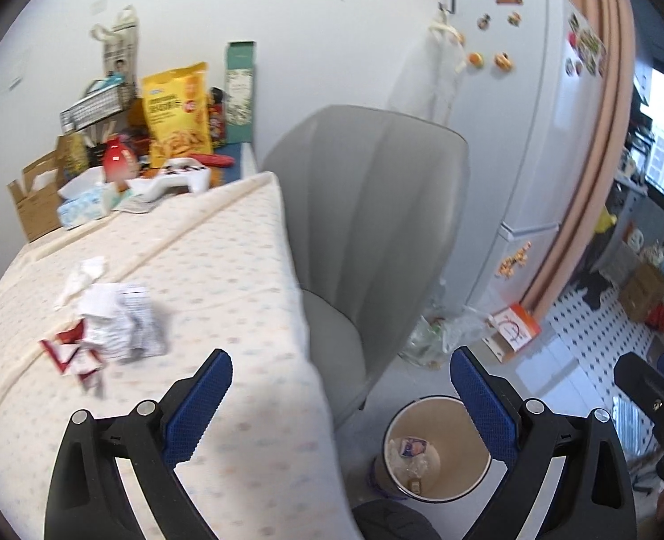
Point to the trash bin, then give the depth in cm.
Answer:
(438,452), 59.8 cm

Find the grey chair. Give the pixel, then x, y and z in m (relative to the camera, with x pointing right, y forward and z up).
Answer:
(376, 220), at (0.086, 0.528, 0.097)

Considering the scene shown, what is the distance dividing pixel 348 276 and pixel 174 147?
595mm

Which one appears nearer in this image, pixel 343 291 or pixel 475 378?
pixel 475 378

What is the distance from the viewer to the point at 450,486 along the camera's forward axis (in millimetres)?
451

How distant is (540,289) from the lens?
107.5 centimetres

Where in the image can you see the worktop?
(233, 274)

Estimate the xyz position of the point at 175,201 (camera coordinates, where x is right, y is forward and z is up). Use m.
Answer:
(-0.306, 0.460, 0.134)

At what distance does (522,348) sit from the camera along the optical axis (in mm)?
1041

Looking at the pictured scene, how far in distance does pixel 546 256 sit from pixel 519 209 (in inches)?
20.23

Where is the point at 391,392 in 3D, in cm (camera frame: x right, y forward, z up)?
(22.2, 94.1, -45.7)

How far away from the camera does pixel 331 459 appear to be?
7.00 inches

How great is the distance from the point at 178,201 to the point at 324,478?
50.8 cm

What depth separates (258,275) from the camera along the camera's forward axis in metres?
0.320

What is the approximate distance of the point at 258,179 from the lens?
0.494m

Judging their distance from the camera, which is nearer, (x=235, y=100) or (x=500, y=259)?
(x=235, y=100)

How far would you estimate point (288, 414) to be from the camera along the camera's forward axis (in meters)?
0.195

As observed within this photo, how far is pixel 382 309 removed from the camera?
517 millimetres

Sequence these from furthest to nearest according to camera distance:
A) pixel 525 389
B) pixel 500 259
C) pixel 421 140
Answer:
pixel 525 389 > pixel 500 259 > pixel 421 140

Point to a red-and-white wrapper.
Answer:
[72,354]

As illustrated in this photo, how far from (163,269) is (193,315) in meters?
0.106

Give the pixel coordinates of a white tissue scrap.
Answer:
(84, 276)
